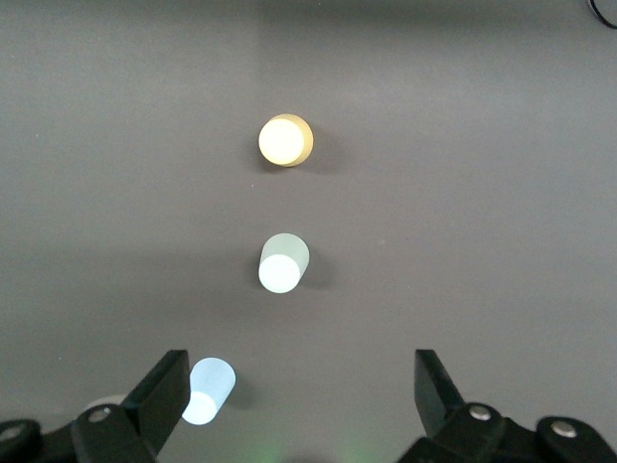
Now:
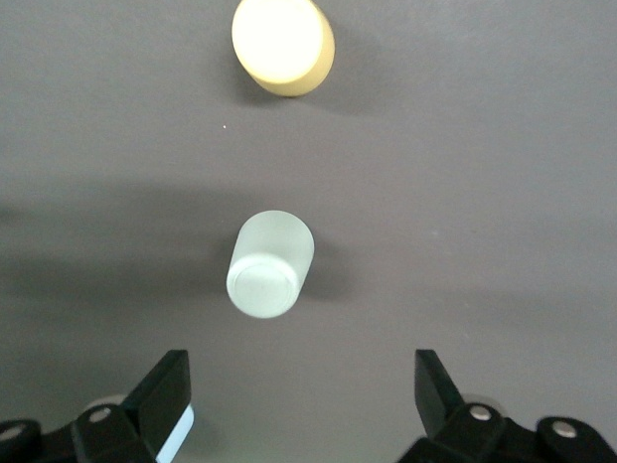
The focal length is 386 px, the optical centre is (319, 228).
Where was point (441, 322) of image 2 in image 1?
[395, 300]
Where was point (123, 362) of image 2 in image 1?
[189, 340]
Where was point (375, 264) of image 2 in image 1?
[348, 264]
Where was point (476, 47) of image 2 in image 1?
[394, 133]
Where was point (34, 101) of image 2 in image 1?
[143, 178]
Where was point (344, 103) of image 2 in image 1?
[321, 168]
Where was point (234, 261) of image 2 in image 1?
[263, 260]
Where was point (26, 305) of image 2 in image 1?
[129, 303]
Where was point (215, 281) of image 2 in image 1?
[248, 281]
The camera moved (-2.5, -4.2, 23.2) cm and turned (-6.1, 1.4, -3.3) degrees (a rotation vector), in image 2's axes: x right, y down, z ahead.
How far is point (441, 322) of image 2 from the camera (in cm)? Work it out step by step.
In image 1: (395, 300)
Lens distortion: small
Corrected for the turn = (395, 300) rotated by (6.1, -1.4, 3.3) degrees = (381, 262)
Parallax in x = 381 - 441 = -60 px
Pixels from centre = 381 - 319 = 62 px
Depth = (focal length * move right - pixels from centre * move ahead) / parallax = (386 * (-2.5) - 62 * 23.2) / (-60) = (-965 - 1438.4) / (-60) = -2403.4 / (-60) = 40.1 cm
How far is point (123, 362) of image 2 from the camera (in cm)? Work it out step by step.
In image 1: (189, 340)
Lens distortion: small
Corrected for the turn = (189, 340) rotated by (6.1, -1.4, 3.3) degrees = (177, 290)
Parallax in y = 290 - 362 = -72 px
Pixels from centre = 290 - 228 = 62 px
Depth = (focal length * move down - pixels from centre * move ahead) / parallax = (386 * (-4.2) - 62 * 23.2) / (-72) = (-1621.2 - 1438.4) / (-72) = -3059.6 / (-72) = 42.5 cm
